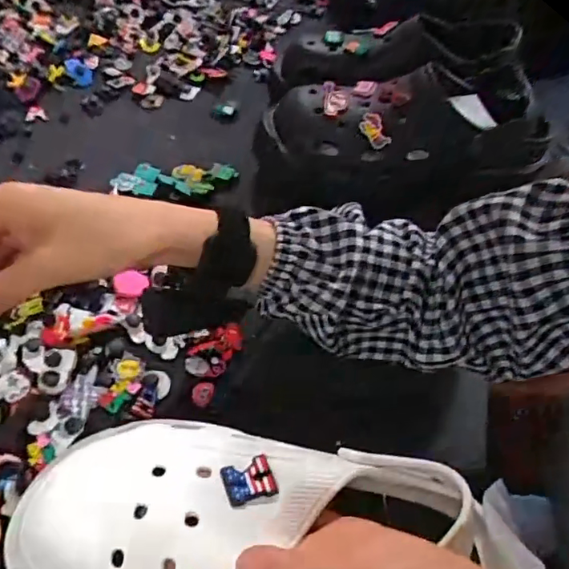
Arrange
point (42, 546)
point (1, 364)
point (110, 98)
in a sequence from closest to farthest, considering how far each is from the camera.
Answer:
point (42, 546)
point (1, 364)
point (110, 98)

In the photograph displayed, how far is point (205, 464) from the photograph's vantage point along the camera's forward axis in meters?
0.294

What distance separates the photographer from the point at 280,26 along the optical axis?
2.424ft

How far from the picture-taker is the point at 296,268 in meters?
0.359

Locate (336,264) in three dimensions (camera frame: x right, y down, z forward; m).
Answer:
(0.035, -0.013, 0.360)

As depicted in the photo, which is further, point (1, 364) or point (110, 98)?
point (110, 98)

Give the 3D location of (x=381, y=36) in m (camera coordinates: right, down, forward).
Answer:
(0.101, -0.257, 0.565)

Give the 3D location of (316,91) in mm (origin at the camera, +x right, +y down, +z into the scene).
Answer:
(30, -178, 504)

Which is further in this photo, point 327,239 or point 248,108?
point 248,108

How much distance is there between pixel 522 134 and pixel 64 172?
431 mm

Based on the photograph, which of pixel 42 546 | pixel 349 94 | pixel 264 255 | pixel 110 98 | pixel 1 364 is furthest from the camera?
pixel 110 98

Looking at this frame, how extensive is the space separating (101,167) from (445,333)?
383 millimetres

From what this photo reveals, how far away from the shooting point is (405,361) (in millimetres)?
419

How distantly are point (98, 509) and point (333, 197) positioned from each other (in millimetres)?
346

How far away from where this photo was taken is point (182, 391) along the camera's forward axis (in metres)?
0.414

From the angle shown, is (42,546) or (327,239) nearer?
(42,546)

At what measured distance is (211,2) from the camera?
754 mm

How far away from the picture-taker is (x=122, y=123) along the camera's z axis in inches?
22.76

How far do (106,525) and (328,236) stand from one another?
21.4cm

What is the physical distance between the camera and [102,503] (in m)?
0.272

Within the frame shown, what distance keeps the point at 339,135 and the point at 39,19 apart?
1.461 feet

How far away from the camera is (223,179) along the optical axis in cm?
53.0
